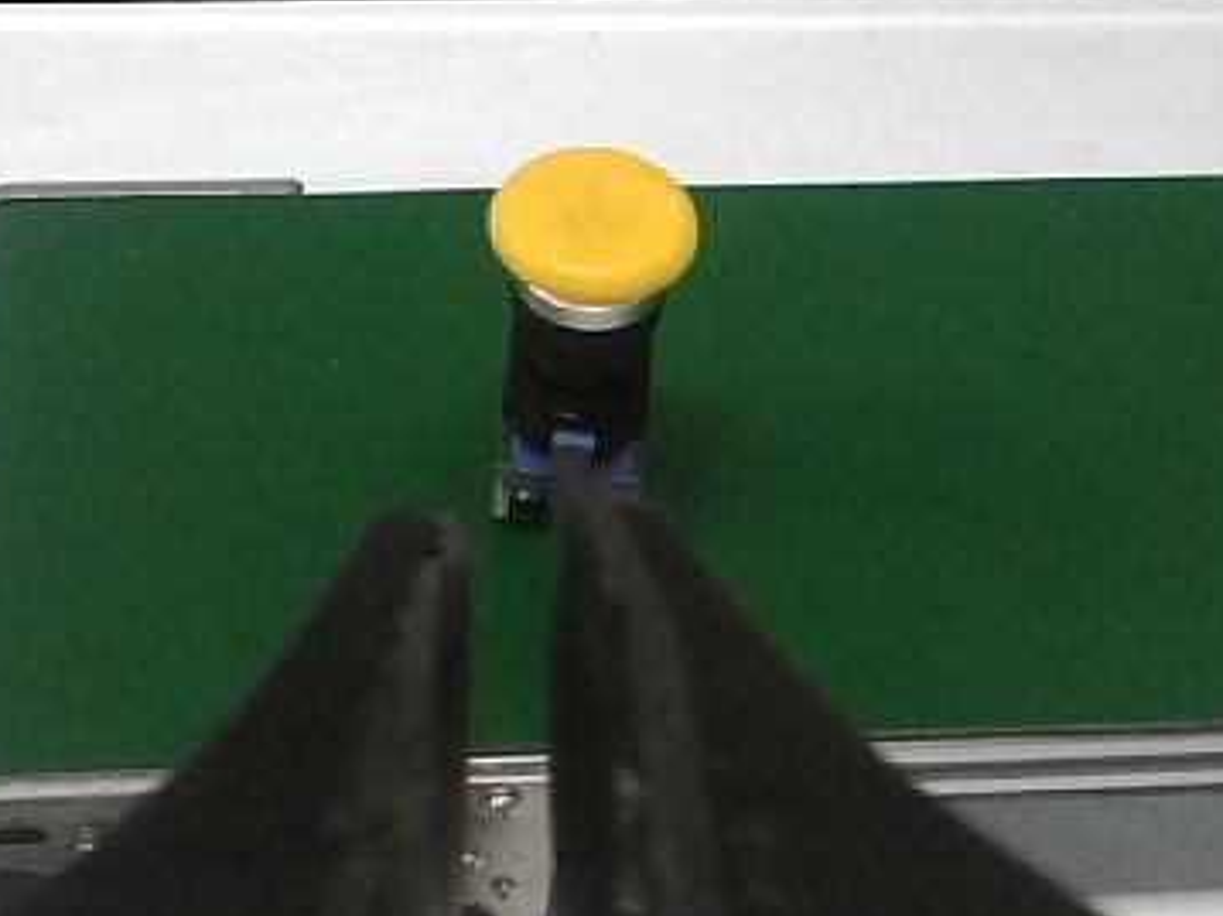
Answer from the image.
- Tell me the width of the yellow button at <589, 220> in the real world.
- 3.6 centimeters
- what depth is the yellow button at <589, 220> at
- 29.1 centimeters
